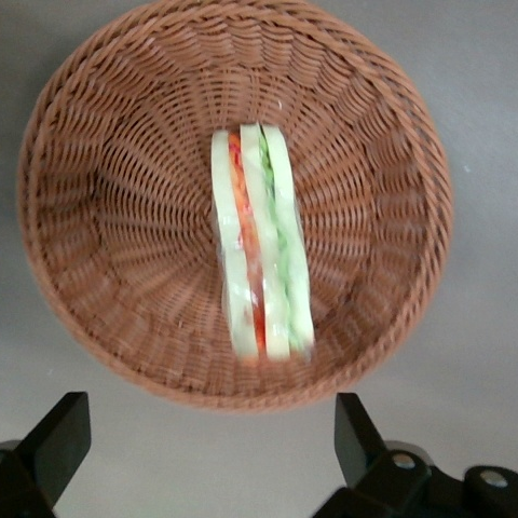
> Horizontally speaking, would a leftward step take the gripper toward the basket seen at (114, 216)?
Yep
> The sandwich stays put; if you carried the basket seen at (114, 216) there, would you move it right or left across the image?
Right
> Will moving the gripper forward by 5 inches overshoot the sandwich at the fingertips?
Yep
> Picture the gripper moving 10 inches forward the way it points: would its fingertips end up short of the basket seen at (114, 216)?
Nope
